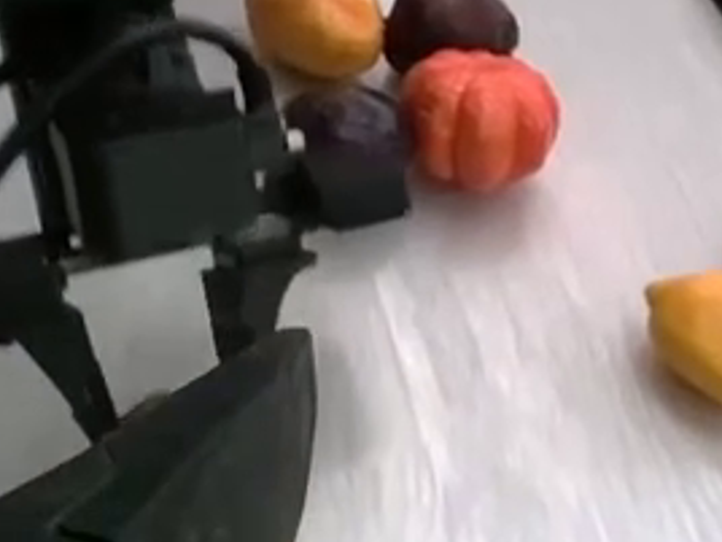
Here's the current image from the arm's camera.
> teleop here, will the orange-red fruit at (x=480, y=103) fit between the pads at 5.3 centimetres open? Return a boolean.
False
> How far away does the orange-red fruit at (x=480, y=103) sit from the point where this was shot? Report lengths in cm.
43.2
